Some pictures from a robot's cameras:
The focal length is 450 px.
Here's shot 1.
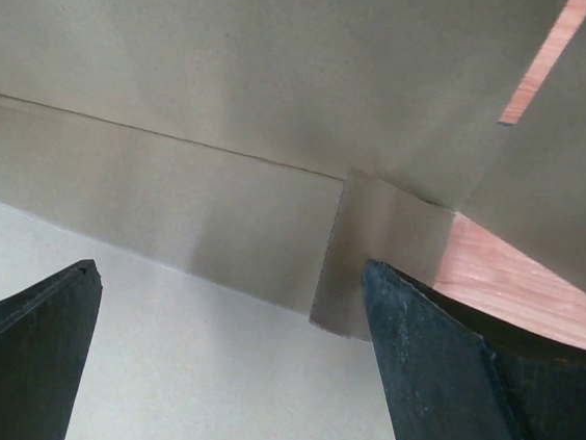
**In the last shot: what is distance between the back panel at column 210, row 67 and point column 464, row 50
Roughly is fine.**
78mm

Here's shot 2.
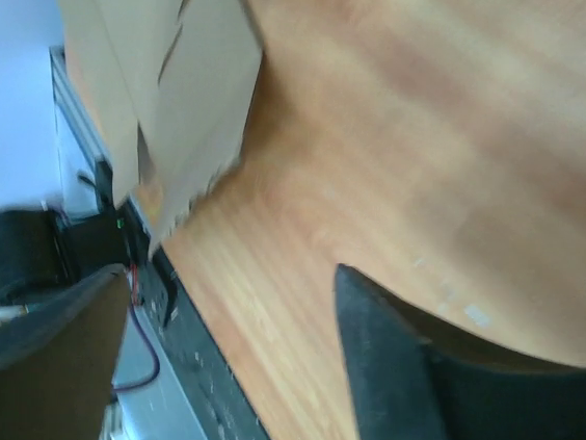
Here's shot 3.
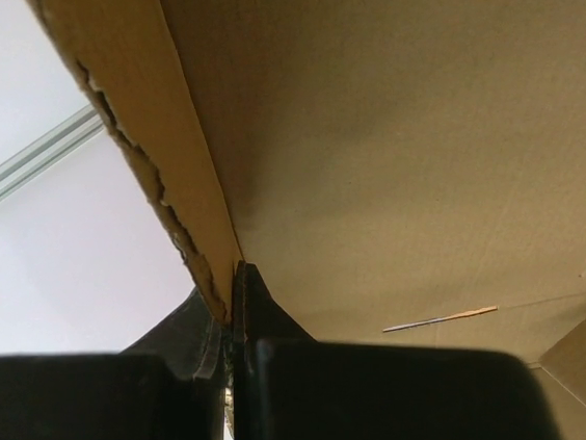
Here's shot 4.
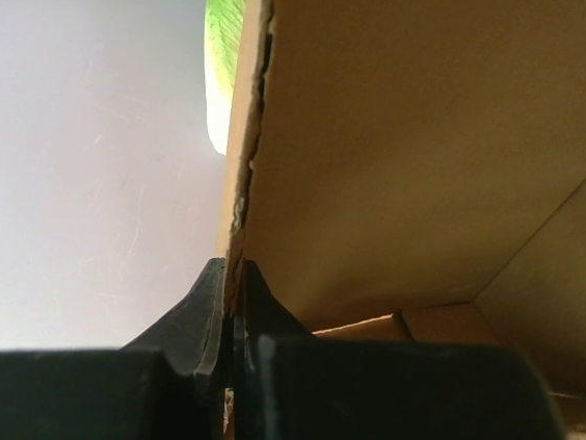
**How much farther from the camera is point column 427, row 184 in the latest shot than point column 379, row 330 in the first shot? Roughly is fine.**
59mm

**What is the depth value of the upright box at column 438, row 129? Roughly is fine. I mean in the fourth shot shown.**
174mm

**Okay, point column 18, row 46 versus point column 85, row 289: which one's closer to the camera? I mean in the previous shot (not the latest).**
point column 18, row 46

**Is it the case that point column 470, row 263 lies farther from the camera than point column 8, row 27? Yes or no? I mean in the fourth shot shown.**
no

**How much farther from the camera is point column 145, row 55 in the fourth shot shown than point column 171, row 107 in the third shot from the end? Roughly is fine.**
248mm

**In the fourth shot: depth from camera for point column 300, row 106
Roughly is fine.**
144mm

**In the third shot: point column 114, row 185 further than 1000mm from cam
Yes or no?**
no

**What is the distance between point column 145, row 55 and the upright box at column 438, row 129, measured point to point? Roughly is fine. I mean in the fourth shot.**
490mm

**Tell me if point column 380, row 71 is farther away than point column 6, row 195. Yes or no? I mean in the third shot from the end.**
no

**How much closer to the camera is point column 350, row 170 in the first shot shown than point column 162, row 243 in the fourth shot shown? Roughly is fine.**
389mm

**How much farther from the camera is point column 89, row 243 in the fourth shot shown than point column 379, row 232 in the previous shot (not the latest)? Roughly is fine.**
346mm

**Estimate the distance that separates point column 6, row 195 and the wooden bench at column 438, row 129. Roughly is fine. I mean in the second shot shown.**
734mm

